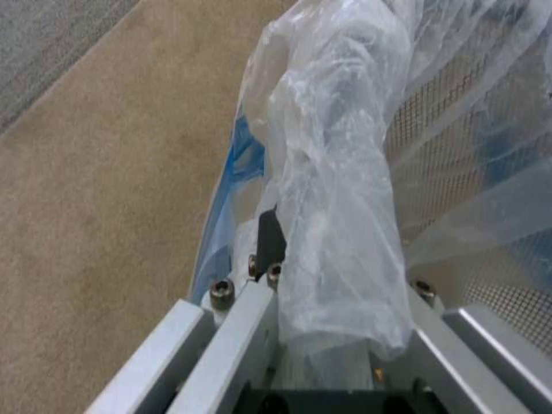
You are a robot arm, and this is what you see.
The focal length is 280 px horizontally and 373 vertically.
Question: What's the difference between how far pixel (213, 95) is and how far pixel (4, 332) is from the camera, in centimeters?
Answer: Pixel (213, 95) is farther by 15.1 centimetres.

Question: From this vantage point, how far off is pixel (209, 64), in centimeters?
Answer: I'd say 56.7 centimetres.

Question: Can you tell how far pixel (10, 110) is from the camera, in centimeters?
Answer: About 52.2 centimetres.

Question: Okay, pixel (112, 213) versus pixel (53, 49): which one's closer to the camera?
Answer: Looks like pixel (112, 213).

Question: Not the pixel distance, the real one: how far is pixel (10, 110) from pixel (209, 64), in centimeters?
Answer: They're about 37.9 centimetres apart.

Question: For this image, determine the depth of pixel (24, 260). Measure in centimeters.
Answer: Estimated at 42.5 centimetres.

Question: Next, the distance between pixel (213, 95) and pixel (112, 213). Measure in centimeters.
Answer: My estimate is 24.1 centimetres.

